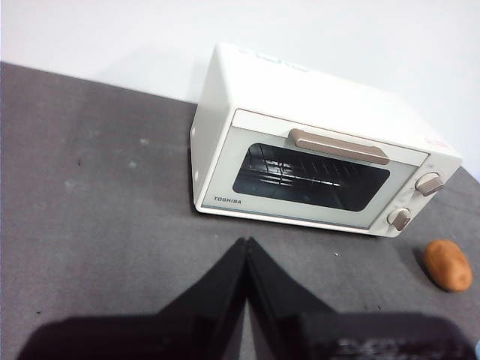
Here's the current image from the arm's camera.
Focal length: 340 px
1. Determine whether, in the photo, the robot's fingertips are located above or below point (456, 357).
above
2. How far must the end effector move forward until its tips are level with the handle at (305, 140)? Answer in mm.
284 millimeters
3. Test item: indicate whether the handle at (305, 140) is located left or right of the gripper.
right
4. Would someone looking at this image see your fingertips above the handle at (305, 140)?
no
